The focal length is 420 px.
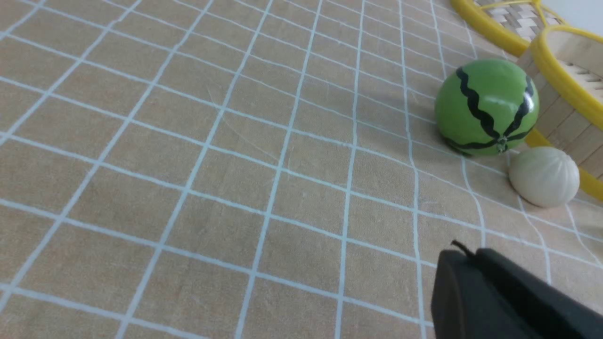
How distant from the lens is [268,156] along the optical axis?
0.278 metres

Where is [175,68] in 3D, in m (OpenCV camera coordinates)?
(-0.093, -0.077, 0.309)

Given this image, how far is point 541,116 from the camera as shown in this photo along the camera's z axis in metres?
0.391

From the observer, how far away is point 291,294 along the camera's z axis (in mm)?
215

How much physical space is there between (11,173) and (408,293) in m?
0.216

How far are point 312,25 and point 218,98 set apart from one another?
174 mm

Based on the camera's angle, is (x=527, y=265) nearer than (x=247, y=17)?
Yes

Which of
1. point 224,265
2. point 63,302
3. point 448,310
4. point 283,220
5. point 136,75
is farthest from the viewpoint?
point 136,75

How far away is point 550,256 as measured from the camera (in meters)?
0.309

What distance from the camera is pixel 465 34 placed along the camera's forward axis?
1.828ft

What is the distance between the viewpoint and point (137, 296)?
0.189 metres

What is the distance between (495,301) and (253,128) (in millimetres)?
223

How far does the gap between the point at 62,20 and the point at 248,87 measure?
5.39 inches

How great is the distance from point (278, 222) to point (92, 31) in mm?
196

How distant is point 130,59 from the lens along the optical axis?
0.297 metres

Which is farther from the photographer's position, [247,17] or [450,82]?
[247,17]

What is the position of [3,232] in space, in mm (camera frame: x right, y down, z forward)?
(-133, 26, 188)

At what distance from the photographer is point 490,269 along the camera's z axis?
10.2cm

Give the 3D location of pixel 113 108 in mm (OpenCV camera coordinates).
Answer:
(-116, -41, 261)

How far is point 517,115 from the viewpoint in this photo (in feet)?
1.018

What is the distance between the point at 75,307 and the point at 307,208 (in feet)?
0.431

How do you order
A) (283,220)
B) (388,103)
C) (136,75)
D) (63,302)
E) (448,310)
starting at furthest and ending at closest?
(388,103) > (136,75) > (283,220) > (63,302) > (448,310)
